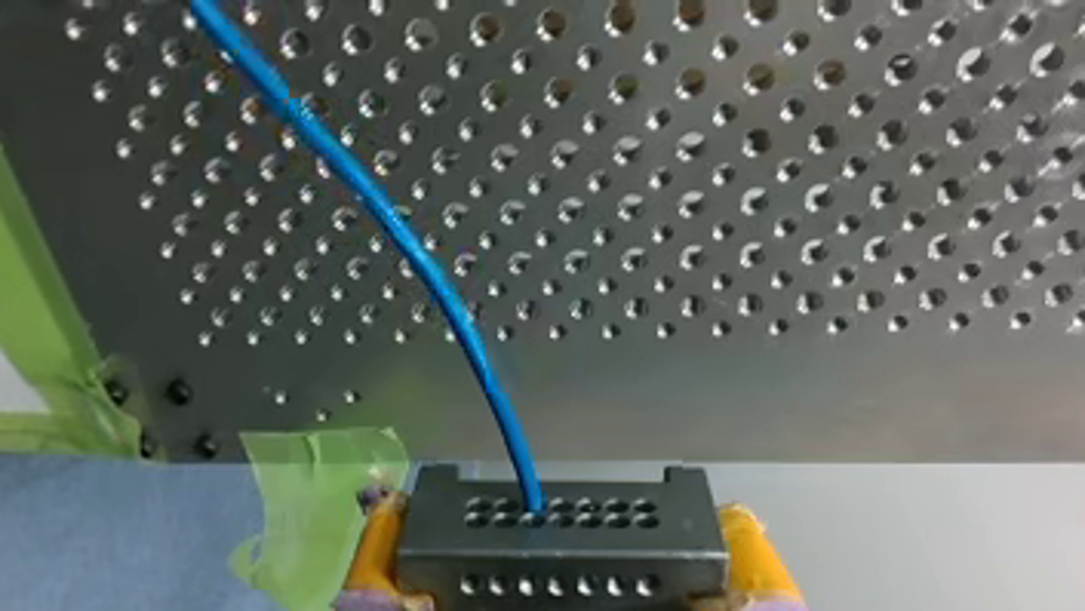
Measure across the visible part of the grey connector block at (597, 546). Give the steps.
Real size: about 4.4 cm
Edges: (401, 544), (724, 548)
Size in pixels = sqrt((724 - 401)^2 + (548 - 544)^2) = 323 px
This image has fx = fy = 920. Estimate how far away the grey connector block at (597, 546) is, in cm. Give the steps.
Distance from the camera = focal length * real size / size in pixels = 920 * 4.4 / 323 = 12.5 cm
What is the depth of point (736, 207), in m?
0.30
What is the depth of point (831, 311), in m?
0.33
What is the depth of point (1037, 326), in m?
0.32
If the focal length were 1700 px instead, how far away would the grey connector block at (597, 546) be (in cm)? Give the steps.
Distance from the camera = focal length * real size / size in pixels = 1700 * 4.4 / 323 = 23.2 cm
